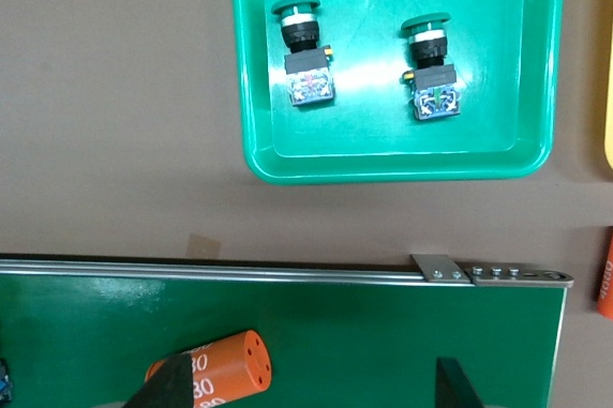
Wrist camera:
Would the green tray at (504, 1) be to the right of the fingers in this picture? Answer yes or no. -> yes
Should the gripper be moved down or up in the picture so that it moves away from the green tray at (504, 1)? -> down
